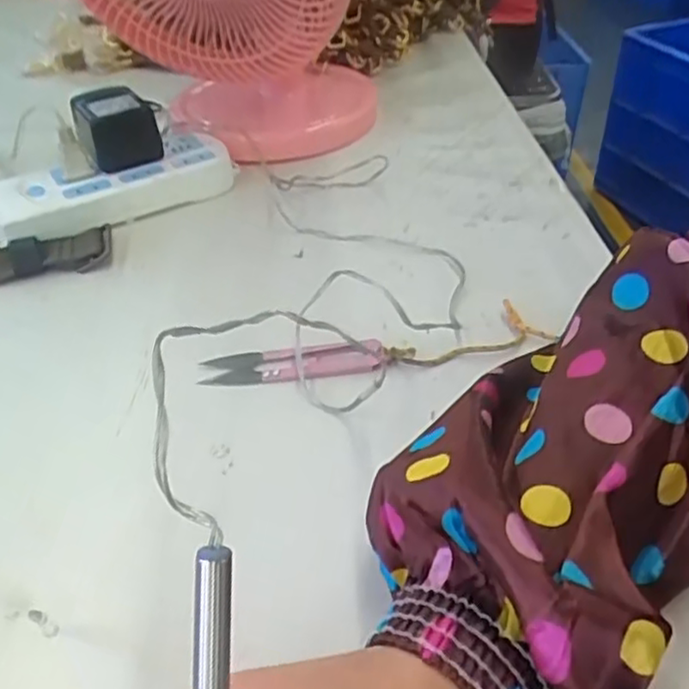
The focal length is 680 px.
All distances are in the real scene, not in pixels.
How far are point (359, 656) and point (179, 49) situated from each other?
0.51 metres

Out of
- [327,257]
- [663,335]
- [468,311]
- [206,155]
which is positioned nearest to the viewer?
[663,335]

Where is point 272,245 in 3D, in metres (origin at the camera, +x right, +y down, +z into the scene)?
(-0.052, -0.072, 0.492)

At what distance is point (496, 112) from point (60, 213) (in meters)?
0.39

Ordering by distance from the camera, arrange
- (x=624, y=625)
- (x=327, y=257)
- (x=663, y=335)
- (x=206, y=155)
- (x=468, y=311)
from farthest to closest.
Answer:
(x=206, y=155) → (x=327, y=257) → (x=468, y=311) → (x=663, y=335) → (x=624, y=625)

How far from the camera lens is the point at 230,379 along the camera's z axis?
0.38 m

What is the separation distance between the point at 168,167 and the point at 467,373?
0.30m

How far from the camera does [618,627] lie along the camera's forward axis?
0.20m

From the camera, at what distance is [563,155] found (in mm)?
1441

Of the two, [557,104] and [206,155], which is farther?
[557,104]

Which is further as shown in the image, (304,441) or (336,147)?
(336,147)

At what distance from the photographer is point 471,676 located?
20.0cm

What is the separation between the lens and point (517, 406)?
1.046ft

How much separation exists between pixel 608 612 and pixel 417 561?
69mm

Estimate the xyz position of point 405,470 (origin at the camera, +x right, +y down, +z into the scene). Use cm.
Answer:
(2.2, 4.6, 24.8)

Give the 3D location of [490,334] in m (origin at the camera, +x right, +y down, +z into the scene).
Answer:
(0.086, -0.006, 0.404)

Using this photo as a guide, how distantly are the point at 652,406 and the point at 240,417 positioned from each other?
0.20 metres

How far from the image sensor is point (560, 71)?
153.7 centimetres

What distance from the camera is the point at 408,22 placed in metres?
0.72

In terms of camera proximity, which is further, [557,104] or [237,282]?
[557,104]

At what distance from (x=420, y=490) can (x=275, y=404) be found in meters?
0.15

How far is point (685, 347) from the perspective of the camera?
274 mm

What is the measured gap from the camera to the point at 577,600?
0.653 ft
